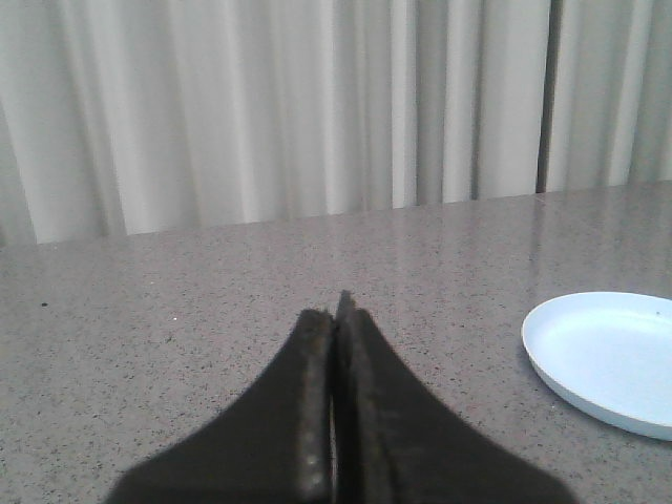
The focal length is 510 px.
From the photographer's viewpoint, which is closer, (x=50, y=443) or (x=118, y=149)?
(x=50, y=443)

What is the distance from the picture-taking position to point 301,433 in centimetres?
6.9

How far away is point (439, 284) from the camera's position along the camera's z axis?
57.1 centimetres

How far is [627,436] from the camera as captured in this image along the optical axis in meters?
0.349

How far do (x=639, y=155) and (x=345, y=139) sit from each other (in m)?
0.512

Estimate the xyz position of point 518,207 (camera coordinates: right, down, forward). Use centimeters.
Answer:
(28.0, -3.3, 79.7)

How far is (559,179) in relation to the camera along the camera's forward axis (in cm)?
87.0

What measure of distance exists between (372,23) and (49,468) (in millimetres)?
655

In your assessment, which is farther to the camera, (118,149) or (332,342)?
(118,149)

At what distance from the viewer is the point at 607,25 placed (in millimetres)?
790

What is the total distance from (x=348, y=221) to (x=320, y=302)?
258 mm

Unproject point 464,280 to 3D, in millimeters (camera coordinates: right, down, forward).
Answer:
(143, 58, 576)

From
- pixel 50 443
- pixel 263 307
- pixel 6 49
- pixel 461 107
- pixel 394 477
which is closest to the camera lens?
pixel 394 477

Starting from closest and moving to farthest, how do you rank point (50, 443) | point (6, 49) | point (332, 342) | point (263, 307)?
point (332, 342), point (50, 443), point (263, 307), point (6, 49)

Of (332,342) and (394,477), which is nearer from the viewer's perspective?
(394,477)

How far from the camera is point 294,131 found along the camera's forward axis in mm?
786

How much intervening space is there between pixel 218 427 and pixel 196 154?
2.471 ft

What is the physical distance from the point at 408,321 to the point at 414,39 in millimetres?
447

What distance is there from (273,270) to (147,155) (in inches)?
10.97

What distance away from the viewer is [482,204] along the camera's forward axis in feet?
2.698

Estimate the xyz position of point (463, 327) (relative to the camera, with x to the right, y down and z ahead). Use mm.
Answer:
(119, 93, 485)

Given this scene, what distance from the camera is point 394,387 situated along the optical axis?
83mm

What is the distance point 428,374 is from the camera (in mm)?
422
